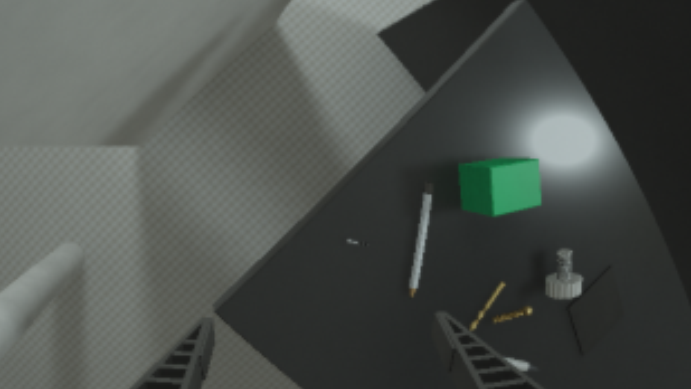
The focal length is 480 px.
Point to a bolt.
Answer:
(564, 278)

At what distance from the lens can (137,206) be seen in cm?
126.4

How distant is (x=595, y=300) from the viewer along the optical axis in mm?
613

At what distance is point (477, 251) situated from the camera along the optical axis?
1.781 feet

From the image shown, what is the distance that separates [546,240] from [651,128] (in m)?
0.466

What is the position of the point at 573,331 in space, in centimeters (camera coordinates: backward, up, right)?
(-61.2, -19.6, 32.6)

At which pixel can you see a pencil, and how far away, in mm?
(421, 238), 508 mm

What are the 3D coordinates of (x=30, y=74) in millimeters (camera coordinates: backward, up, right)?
(-247, 74, -196)

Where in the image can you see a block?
(499, 186)

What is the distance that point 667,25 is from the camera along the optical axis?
24.22 inches

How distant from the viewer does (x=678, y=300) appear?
0.699 m

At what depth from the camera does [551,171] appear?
56.8cm

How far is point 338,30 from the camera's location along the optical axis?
1.392 metres

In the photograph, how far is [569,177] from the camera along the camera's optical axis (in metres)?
0.579
